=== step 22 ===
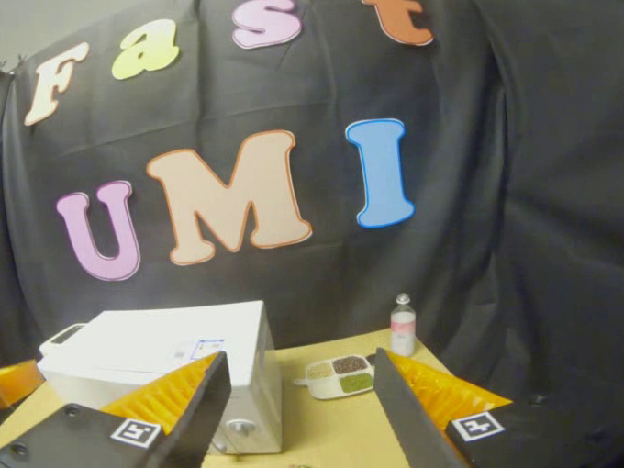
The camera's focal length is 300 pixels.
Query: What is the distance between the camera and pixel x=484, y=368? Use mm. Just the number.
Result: 845
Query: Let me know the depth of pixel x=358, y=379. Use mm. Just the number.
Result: 590
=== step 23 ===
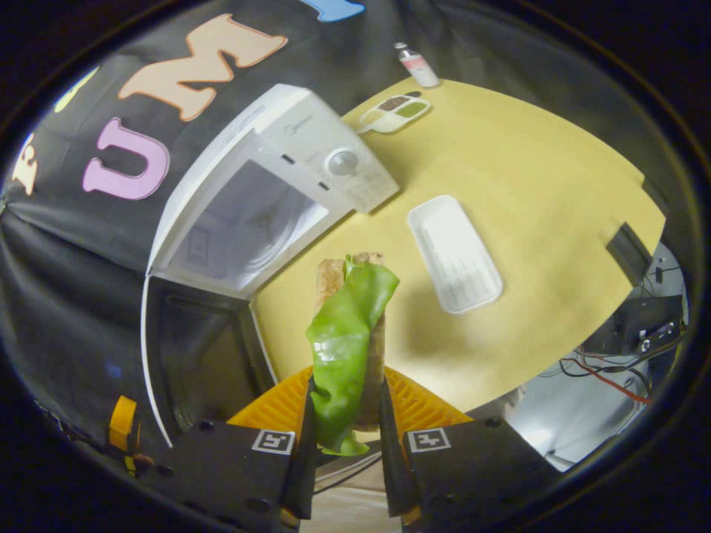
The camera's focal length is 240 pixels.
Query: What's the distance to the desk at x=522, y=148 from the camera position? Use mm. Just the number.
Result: 272
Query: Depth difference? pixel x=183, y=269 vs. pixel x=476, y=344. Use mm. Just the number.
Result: 113
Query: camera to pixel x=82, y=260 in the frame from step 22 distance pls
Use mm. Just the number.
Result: 662
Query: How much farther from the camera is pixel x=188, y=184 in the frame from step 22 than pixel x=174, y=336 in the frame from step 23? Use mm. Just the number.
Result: 365
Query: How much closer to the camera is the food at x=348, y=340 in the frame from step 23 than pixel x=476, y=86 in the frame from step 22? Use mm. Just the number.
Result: 553
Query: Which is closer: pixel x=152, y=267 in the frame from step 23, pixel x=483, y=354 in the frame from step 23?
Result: pixel x=483, y=354 in the frame from step 23
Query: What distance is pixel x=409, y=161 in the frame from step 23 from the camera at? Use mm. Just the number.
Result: 392
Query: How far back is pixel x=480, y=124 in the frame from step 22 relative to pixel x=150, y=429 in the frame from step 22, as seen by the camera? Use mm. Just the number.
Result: 632
